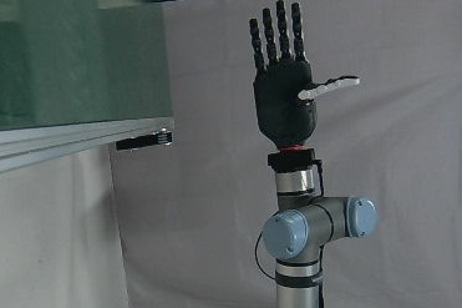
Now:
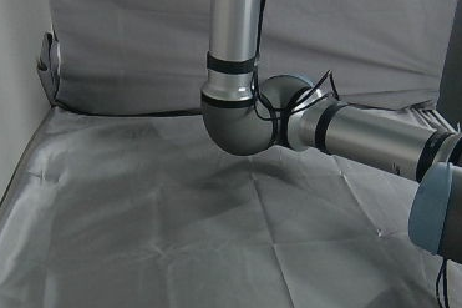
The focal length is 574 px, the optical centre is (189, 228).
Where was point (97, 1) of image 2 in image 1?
[169, 296]
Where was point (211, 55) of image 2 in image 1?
out of view
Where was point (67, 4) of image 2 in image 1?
[143, 299]
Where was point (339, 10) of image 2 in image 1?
[382, 294]
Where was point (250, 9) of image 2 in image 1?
out of view
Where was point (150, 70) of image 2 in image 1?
out of view
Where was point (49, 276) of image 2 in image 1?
out of view
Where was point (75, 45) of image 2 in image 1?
out of view
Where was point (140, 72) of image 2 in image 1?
out of view
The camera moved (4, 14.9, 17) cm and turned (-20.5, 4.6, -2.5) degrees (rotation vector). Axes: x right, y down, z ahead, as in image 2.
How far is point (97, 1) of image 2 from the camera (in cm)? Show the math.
Same point in image 1: (169, 296)
Lens distortion: small
Corrected for the turn = (169, 296) rotated by (20.5, -4.6, 2.5) degrees = (123, 85)
Disparity in y = 85 − 1 = 84 px
Pixels from centre = 85 − 228 = -143 px
Depth = (focal length × move down − pixels from centre × move ahead) ÷ disparity = (574 × 14.9 − (-143) × 17) ÷ 84 = (8552.6 − (-2431)) ÷ 84 = 10983.6 ÷ 84 = 130.8 cm
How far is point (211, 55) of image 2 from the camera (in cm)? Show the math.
Same point in image 1: out of view, so can't triangulate
Estimated depth ≈ 91.3 cm
